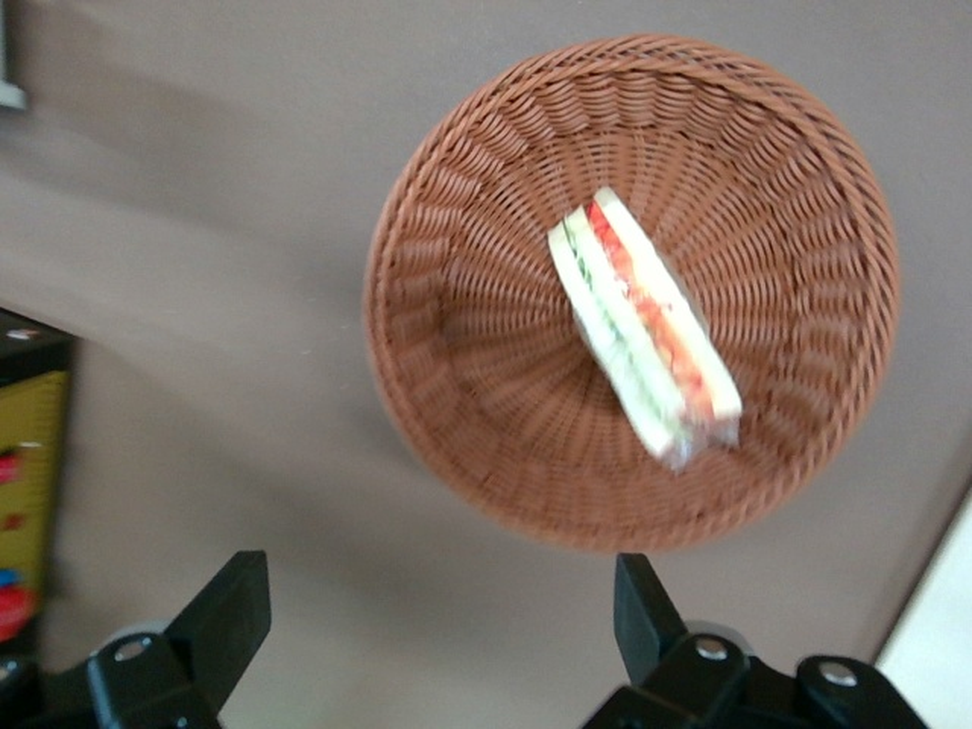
**The distance from the gripper fingertips to the reddish-brown wicker basket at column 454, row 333 is what? Use a full sentence.**
The reddish-brown wicker basket lies roughly 24.2 centimeters from the fingertips.

**For the next grasp on the sandwich, shift left or shift right? Use a full sentence.**
Relative to the end effector, the sandwich falls on the right.

**How far is the sandwich in front of your fingers, counting only the direction they point? Use a full sentence.**
Projected onto the approach axis, the distance from the fingertips to the sandwich comes to 13.2 centimeters.

